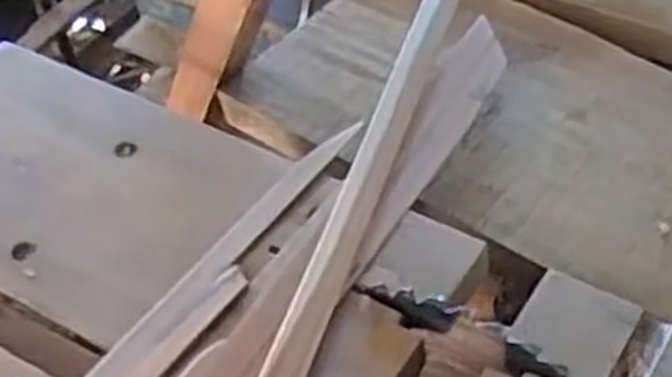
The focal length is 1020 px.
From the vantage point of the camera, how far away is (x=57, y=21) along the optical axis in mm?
1718

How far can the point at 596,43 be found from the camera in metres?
0.832

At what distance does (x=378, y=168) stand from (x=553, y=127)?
0.156m

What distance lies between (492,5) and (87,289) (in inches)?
15.40

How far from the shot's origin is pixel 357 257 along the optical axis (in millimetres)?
693

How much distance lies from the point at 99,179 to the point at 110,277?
0.282ft

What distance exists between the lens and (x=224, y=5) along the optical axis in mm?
764

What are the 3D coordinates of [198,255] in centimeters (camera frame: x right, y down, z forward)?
(-9.2, 4.6, 72.2)

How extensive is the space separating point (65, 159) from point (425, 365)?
0.311 metres

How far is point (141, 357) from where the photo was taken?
0.669 meters

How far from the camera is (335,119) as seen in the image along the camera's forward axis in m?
0.839

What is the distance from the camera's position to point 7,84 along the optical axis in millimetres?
838

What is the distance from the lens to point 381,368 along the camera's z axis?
0.641 metres

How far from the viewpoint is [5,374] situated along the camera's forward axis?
683 millimetres

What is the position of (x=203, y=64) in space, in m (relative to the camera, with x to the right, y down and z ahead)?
(-0.102, -0.098, 0.837)

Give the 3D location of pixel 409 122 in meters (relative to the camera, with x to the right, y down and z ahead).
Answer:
(0.055, -0.049, 0.761)

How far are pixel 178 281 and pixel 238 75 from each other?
0.227 metres
